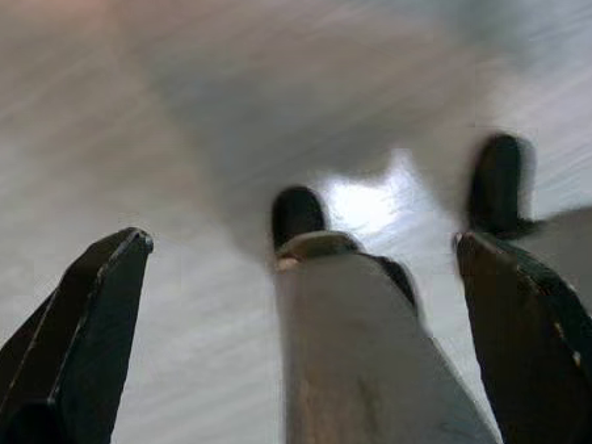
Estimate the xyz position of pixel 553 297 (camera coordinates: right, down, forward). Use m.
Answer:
(0.039, 0.012, 0.085)

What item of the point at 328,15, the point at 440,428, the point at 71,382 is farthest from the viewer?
the point at 328,15

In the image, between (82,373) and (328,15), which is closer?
(82,373)

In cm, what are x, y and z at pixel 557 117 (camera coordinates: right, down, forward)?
(28.5, -11.5, 58.9)

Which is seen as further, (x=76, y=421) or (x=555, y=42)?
(x=555, y=42)

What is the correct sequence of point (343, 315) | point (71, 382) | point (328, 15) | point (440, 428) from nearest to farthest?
point (71, 382) < point (440, 428) < point (343, 315) < point (328, 15)

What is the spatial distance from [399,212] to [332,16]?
225mm

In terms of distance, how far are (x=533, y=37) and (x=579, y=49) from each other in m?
0.051

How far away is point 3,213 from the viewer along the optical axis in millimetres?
573

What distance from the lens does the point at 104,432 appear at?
0.277 feet

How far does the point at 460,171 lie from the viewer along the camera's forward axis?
59.2 centimetres

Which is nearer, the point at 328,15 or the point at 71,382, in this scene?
the point at 71,382

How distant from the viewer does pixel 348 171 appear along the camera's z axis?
591 mm

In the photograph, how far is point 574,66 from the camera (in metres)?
0.577

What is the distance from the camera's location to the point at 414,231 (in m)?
0.608

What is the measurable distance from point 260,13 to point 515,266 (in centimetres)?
51.4

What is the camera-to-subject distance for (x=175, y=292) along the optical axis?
0.601 m

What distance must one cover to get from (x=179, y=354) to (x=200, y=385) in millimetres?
45

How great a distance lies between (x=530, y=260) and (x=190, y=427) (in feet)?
1.980

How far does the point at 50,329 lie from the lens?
7.5cm

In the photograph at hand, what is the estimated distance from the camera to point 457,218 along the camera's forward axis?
1.966ft

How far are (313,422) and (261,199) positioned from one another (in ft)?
1.503

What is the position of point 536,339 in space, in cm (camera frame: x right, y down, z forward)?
(3.7, 1.8, 8.4)
